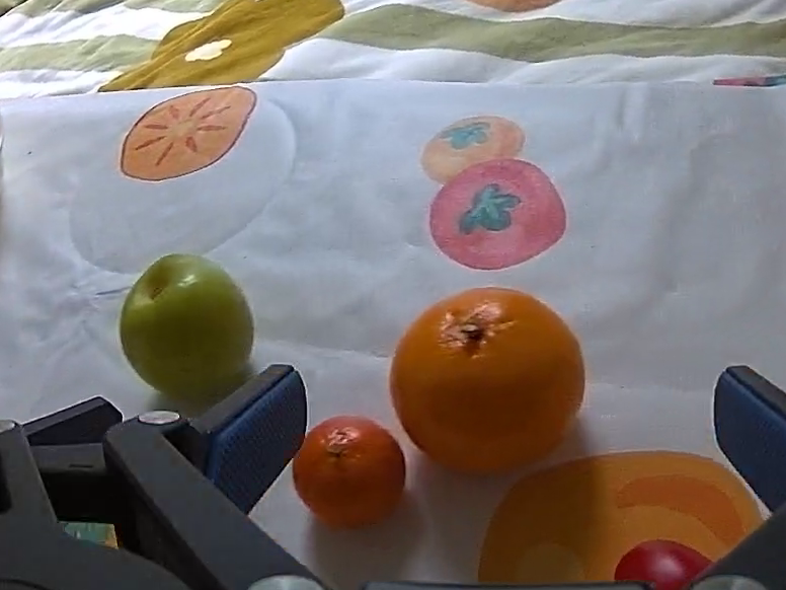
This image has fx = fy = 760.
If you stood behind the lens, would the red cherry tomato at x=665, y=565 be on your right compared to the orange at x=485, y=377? yes
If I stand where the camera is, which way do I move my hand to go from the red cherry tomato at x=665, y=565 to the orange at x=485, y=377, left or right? left
